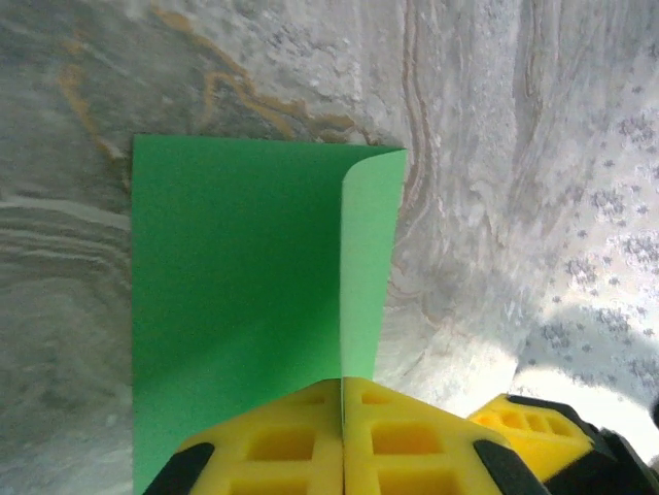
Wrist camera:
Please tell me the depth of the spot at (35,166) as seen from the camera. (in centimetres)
6.1 centimetres or so.

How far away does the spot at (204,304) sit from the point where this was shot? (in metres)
The depth is 0.092 metres.

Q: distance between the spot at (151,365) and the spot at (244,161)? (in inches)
About 1.9 inches apart.

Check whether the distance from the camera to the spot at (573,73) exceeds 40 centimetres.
no

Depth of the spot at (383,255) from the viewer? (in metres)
The spot at (383,255) sits about 0.155 metres away.

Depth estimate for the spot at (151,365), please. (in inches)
Approximately 3.5 inches.

